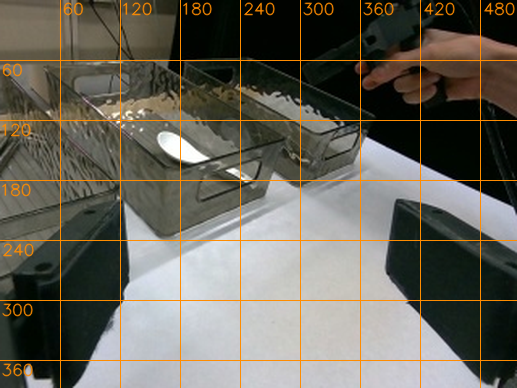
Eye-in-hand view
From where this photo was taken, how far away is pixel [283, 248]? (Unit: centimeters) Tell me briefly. 35.1 centimetres or so.
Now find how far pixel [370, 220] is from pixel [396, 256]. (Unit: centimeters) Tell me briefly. Roughly 34.7 centimetres in a straight line.
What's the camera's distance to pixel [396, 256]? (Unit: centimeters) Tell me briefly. Somewhere near 9.9 centimetres.
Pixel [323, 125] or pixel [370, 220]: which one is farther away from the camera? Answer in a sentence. Pixel [323, 125] is deeper.
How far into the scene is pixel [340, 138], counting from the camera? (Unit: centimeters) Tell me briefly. 46.3 centimetres, roughly.
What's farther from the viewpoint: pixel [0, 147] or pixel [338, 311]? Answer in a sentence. That would be pixel [0, 147].
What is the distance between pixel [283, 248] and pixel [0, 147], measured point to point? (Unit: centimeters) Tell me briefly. Best guess: 32.0 centimetres.
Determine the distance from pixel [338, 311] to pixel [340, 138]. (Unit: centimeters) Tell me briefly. ~23.8 centimetres
